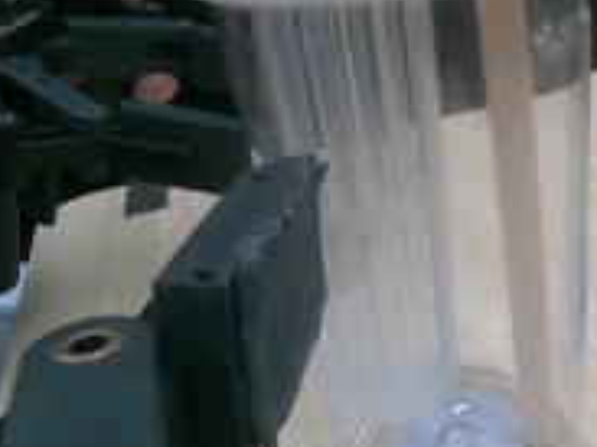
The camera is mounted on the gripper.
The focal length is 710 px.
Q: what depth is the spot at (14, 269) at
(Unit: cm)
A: Roughly 29.7 centimeters.
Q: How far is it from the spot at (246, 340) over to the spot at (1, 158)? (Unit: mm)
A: Roughly 155 millimeters.
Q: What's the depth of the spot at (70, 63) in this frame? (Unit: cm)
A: Roughly 26.3 centimeters.
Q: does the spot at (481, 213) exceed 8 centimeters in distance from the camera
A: Yes.
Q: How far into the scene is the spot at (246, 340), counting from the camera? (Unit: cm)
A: Roughly 7.4 centimeters.
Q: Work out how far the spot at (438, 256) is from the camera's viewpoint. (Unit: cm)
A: Roughly 12.9 centimeters.
